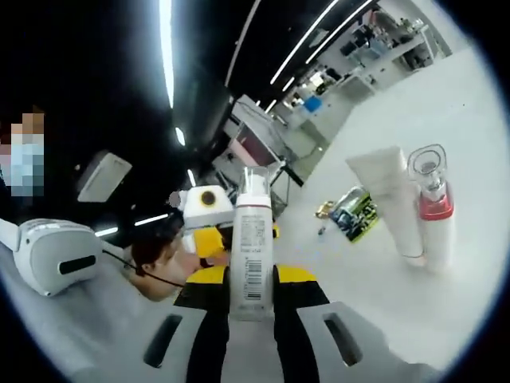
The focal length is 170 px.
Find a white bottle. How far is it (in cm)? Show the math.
Position in the image: (253, 247)
Edges: (231, 243), (272, 244)
Apparent span = √((272 − 231)² + (244 − 243)²) = 41 px
Actual span ≈ 2.7 cm
Distance from the camera = focal length × actual span / apparent span = 170 × 2.7 / 41 = 11.2 cm
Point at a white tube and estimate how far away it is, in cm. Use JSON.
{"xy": [390, 199], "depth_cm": 11.8}
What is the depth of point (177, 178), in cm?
421.5
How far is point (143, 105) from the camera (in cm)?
197.3
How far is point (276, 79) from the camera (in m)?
4.24
